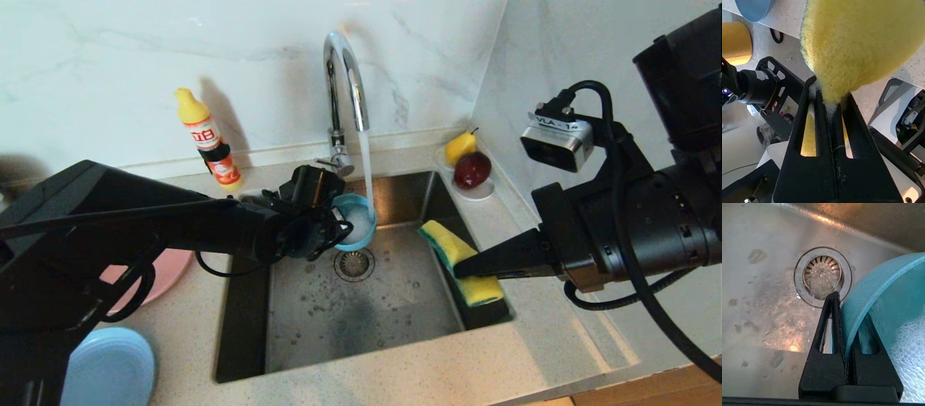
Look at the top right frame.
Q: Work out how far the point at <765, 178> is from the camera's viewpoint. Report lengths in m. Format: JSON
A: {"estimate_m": 0.30}
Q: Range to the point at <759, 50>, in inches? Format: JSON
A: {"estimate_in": 92}
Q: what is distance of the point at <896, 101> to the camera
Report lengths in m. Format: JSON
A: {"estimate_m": 1.11}
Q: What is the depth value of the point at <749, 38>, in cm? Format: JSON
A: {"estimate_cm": 234}
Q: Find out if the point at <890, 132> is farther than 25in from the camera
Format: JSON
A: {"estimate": true}
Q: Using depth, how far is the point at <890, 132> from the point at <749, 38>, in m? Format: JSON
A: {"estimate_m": 1.74}
